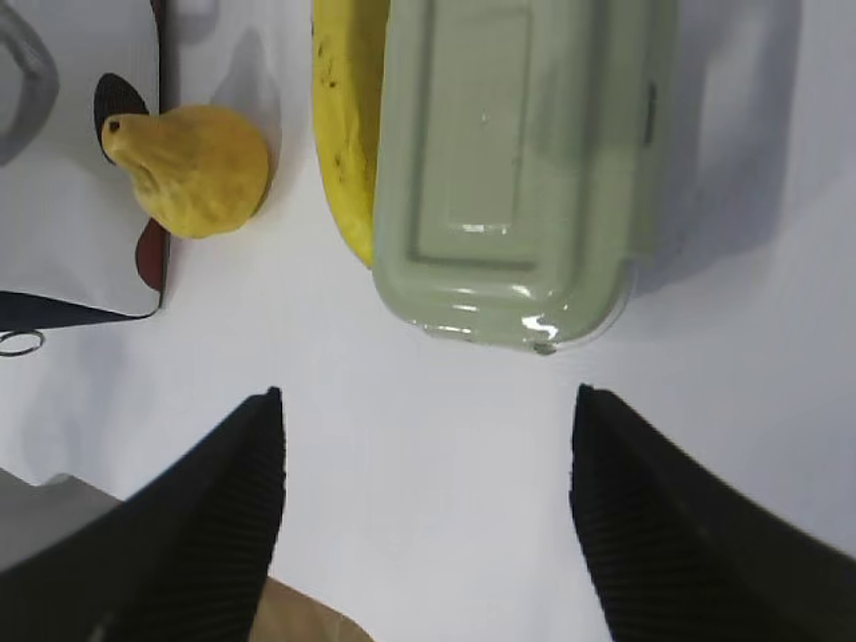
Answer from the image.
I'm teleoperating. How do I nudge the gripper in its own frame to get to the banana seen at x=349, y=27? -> Head 0.029 m left, 0.061 m up and 0.221 m forward.
